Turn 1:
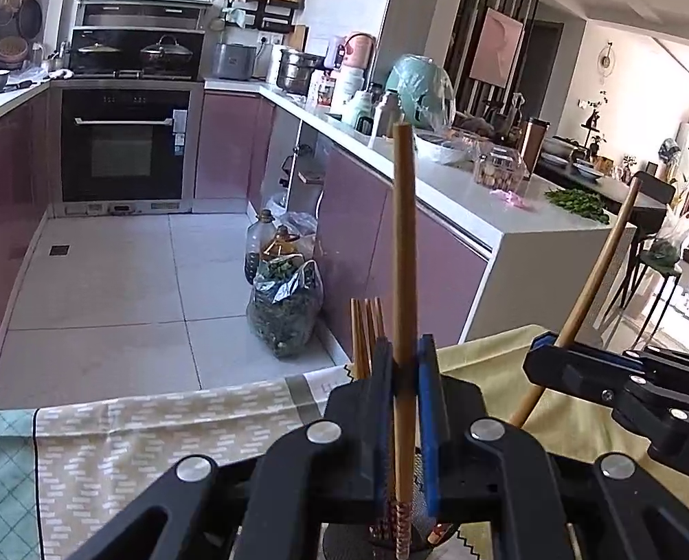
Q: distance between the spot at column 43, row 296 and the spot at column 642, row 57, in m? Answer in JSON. {"estimate_m": 6.36}
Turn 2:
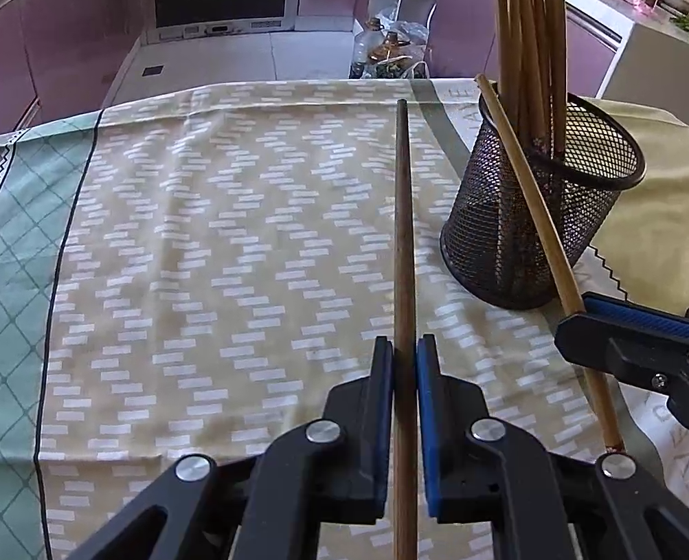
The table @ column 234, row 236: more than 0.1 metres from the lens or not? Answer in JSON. {"estimate": true}
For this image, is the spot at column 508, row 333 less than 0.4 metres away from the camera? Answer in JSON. {"estimate": true}
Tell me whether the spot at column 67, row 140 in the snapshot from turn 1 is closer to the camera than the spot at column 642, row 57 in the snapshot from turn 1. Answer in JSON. {"estimate": true}
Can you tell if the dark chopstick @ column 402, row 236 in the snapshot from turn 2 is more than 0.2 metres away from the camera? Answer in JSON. {"estimate": false}
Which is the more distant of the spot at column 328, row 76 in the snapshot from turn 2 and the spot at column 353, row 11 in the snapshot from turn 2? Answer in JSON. {"estimate": "spot at column 353, row 11 in the snapshot from turn 2"}
